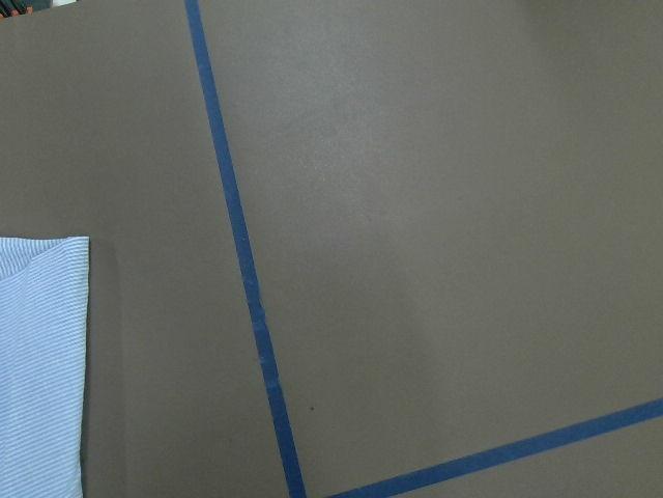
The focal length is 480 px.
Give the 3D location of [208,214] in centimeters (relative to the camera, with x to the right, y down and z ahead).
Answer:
(-8.7, -2.3, 33.6)

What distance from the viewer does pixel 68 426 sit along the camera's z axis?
0.950 feet

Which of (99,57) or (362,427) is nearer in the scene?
(362,427)

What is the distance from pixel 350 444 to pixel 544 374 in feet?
0.433

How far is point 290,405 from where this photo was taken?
12.04 inches

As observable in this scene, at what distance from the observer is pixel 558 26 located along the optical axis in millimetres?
366

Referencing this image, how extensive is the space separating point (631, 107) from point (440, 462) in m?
0.285

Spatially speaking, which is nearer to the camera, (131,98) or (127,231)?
(127,231)

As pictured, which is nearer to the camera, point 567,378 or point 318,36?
point 567,378

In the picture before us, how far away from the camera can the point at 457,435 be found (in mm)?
300

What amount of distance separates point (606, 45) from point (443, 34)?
12.3 cm

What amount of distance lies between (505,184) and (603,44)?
140 millimetres

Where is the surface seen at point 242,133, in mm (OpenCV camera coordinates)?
(-65, -83, 349)

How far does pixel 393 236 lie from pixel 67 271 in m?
0.217

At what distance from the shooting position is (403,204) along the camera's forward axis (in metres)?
0.335

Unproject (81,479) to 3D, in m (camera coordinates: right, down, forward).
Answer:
(-0.152, 0.141, 0.289)

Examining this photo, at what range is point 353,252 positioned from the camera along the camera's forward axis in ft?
1.076

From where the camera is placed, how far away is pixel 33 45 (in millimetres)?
368

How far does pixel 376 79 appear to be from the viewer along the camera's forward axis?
35.8cm

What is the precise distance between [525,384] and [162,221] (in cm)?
26.6

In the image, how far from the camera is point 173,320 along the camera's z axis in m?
0.319
